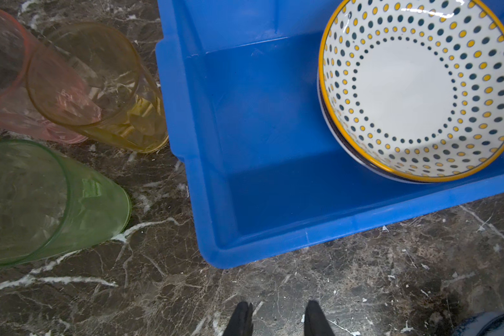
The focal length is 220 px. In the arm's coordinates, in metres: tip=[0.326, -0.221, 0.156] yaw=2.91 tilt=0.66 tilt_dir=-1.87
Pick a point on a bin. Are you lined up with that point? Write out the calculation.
Bin: pixel (257, 140)
Going straight down, the gripper lands at: (266, 270)
Error right in the picture ≈ -0.012 m
Error up in the picture ≈ 0.137 m
Picture right, in the arm's axes = (cos(yaw), sin(yaw)) = (cos(2.91), sin(2.91)) = (-0.973, 0.230)
Picture up, in the arm's axes = (-sin(yaw), cos(yaw)) = (-0.230, -0.973)
Move = error right × picture right + error up × picture up = -0.012 × (-0.973, 0.230) + 0.137 × (-0.230, -0.973) = (-0.020, -0.136) m
New position = tip + move = (0.326, -0.221) + (-0.020, -0.136) = (0.306, -0.357) m
Length of the move = √((-0.020)² + (-0.136)²) = 0.137 m
Lined up (within 0.02 m)? 0.137 ≥ 0.02, so no
